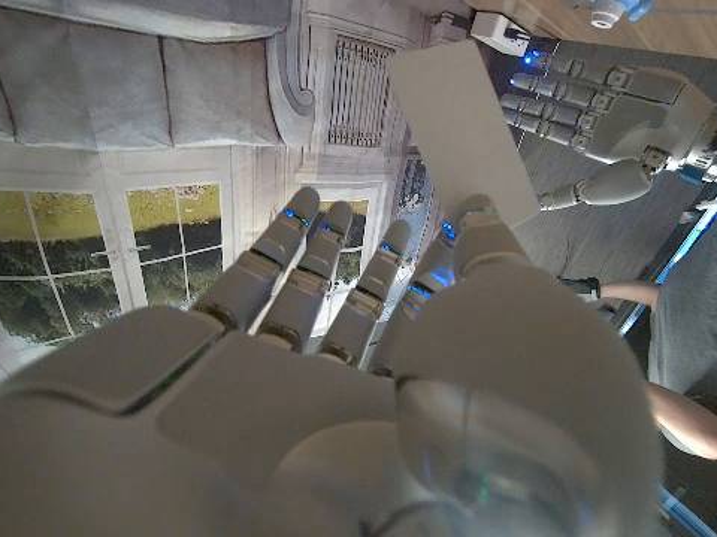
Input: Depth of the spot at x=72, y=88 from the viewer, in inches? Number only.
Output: 19
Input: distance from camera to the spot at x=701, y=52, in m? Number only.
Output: 0.55
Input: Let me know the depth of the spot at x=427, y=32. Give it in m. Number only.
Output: 0.73
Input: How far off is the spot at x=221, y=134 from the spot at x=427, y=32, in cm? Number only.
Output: 49
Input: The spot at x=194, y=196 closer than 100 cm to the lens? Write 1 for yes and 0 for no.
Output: 1
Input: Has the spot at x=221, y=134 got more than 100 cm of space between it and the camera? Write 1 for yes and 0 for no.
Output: 0
